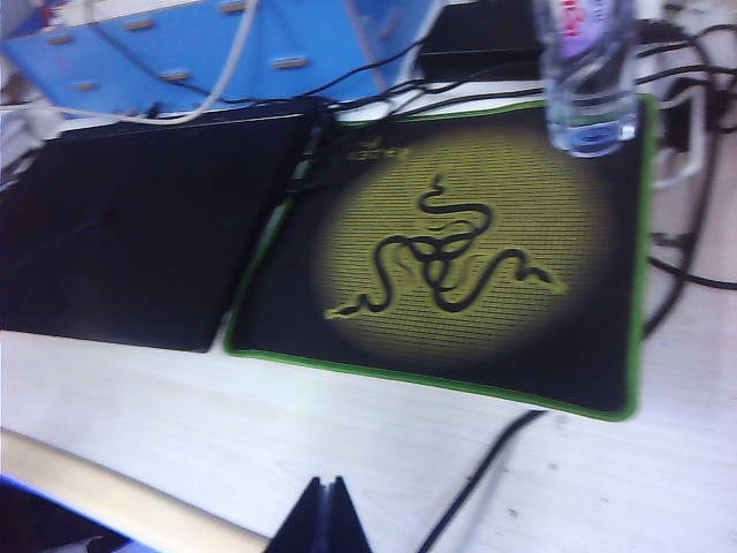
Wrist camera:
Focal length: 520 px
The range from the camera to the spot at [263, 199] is 16.9 inches.
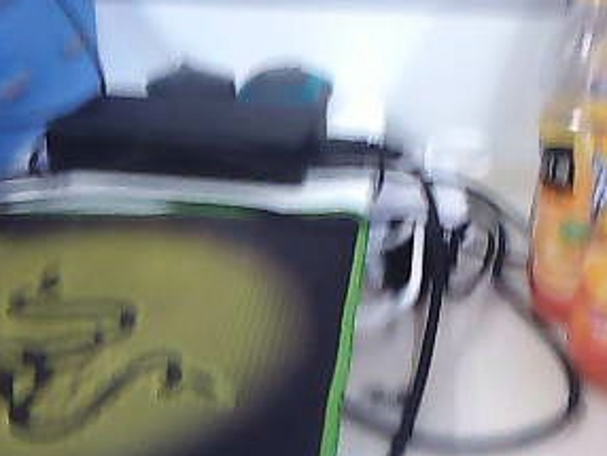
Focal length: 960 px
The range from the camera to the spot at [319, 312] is 17.4 inches.
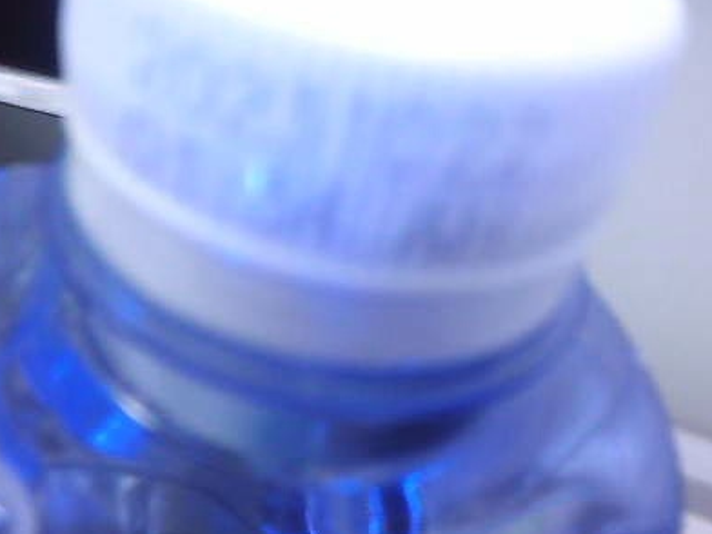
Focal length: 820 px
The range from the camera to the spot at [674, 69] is 13.3 inches.
